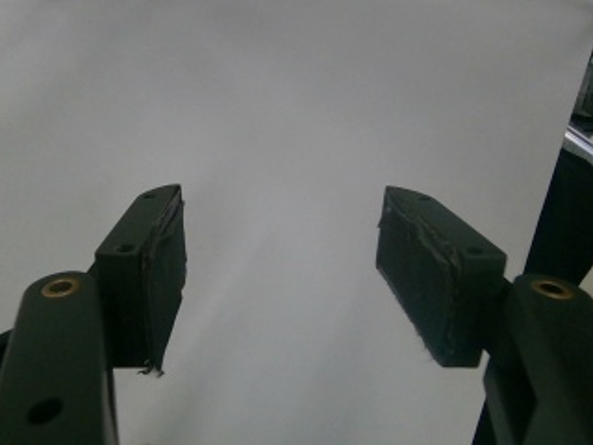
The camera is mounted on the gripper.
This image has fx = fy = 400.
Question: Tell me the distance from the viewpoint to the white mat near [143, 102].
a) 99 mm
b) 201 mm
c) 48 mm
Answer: b) 201 mm

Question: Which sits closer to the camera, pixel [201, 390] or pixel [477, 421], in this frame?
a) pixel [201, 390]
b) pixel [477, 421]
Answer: a) pixel [201, 390]

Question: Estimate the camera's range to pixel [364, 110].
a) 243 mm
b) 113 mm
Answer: a) 243 mm

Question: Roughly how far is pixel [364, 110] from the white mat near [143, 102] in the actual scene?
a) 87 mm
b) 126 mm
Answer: b) 126 mm

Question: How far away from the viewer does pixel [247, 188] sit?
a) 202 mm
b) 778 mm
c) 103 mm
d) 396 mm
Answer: a) 202 mm

